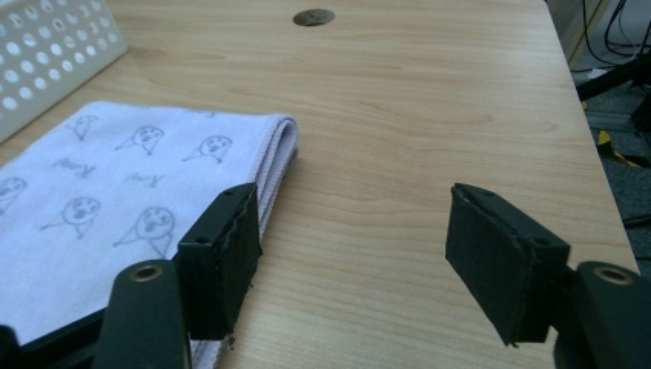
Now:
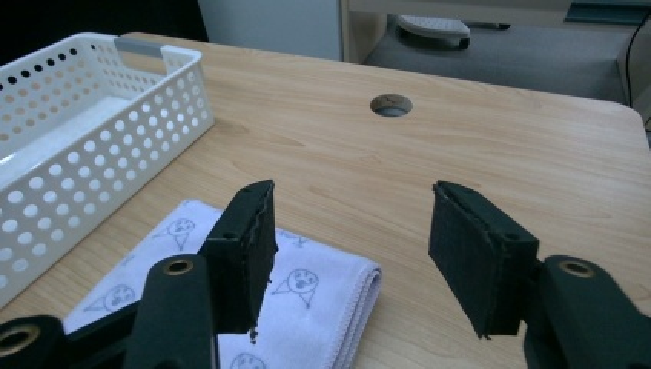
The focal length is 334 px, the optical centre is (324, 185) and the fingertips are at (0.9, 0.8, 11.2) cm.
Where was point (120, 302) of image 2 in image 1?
[9, 193]
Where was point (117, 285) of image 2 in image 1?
[7, 178]
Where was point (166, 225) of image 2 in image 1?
[67, 123]
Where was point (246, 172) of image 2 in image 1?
[164, 86]
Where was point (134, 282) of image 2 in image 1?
[24, 173]
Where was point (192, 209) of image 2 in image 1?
[96, 107]
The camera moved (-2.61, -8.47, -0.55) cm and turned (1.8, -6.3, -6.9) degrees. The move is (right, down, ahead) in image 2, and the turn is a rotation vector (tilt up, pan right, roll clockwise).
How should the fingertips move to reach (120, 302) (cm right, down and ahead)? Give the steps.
Same point in image 1: (9, 193)
Lens distortion: small
Corrected for the turn = (9, 193) rotated by (-1.8, 6.3, 6.9) degrees = (73, 170)
Shift in y = 170 - 302 = -132 px
Pixels from centre = 170 - 185 = -15 px
Depth = (focal length * move down - pixels from centre * move ahead) / shift = (334 * (-8.47) - (-15) * (-0.55)) / (-132) = (-2828.98 - 8.25) / (-132) = -2837.23 / (-132) = 21.5 cm
Right of the camera = (x - centre x) * depth / focal length = (120 - 324) * 21.5 / 334 = -13.1 cm
Down from the camera = (y - centre y) * depth / focal length = (302 - 185) * 21.5 / 334 = 7.5 cm
Offset = (right, down, depth) - fingertips = (-13.1, 7.5, 21.5) - (0.9, 0.8, 11.2) = (-14.0, 6.7, 10.3) cm
Would the fingertips close on that exact spot? no
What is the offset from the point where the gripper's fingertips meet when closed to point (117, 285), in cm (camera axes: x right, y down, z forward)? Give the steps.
Same point in image 1: (7, 178)
Lens distortion: small
Corrected for the turn = (7, 178) rotated by (-1.8, 6.3, 6.9) degrees = (73, 156)
Shift in y = 156 - 285 = -129 px
Pixels from centre = 156 - 185 = -29 px
Depth = (focal length * move down - pixels from centre * move ahead) / shift = (334 * (-8.47) - (-29) * (-0.55)) / (-129) = (-2828.98 - 15.95) / (-129) = -2844.93 / (-129) = 22.1 cm
Right of the camera = (x - centre x) * depth / focal length = (117 - 324) * 22.1 / 334 = -13.7 cm
Down from the camera = (y - centre y) * depth / focal length = (285 - 185) * 22.1 / 334 = 6.6 cm
Offset = (right, down, depth) - fingertips = (-13.7, 6.6, 22.1) - (0.9, 0.8, 11.2) = (-14.6, 5.8, 10.9) cm
Would the fingertips close on that exact spot? no
